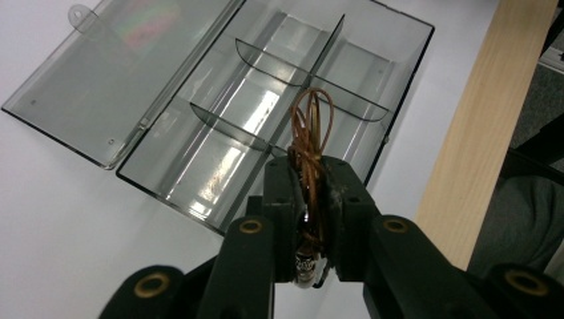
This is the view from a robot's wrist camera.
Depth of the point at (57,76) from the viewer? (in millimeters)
Roughly 226 mm.
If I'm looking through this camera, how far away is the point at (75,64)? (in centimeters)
Roughly 23.0 cm.
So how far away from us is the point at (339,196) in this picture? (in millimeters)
Roughly 80 mm.
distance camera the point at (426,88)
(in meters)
Roughly 0.232 m.
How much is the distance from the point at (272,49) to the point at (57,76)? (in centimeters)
Roughly 17.1 cm.
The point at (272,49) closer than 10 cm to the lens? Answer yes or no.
No.
